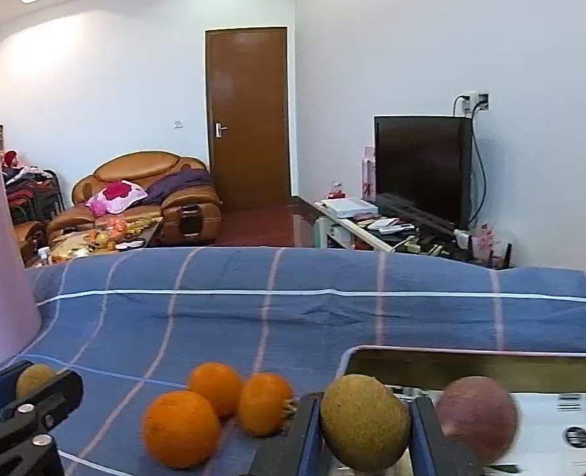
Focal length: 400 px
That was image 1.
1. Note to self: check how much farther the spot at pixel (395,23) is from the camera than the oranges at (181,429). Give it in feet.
Just about 6.1 feet.
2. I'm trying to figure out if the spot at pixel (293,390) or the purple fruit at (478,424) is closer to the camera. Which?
The purple fruit at (478,424) is in front.
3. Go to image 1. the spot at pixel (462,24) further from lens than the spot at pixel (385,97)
no
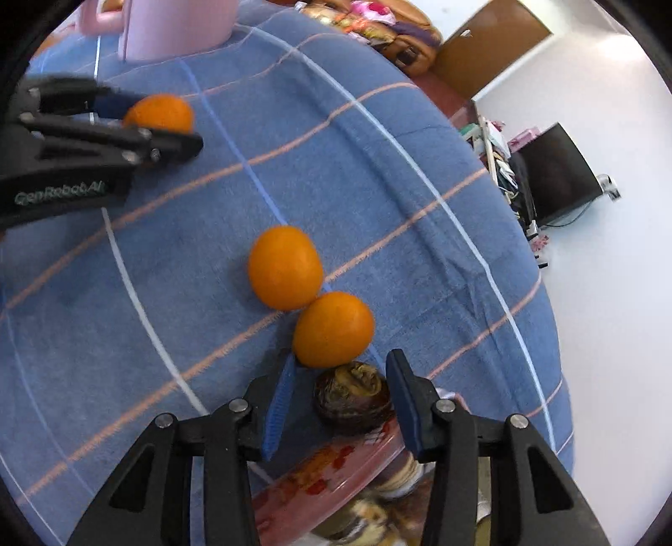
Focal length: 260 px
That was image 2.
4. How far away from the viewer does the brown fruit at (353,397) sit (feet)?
Maybe 0.3 feet.
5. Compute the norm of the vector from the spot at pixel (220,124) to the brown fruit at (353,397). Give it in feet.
Looks like 0.6 feet.
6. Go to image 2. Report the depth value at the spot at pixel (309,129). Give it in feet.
Roughly 0.5 feet from the viewpoint.
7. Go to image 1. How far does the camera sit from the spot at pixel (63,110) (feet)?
It's 11.9 feet away.
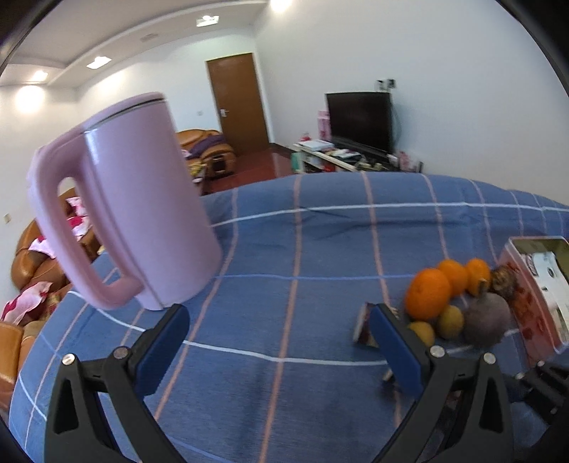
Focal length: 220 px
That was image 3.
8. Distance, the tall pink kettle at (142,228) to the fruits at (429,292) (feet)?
0.8 feet or so.
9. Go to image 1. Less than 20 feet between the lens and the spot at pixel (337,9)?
yes
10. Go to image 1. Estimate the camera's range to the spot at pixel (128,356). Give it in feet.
Looks like 1.0 feet.
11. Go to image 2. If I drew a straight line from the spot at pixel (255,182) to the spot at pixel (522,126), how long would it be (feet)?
Around 8.6 feet, point to point.
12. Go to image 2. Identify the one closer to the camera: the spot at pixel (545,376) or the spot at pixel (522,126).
It's the spot at pixel (545,376).
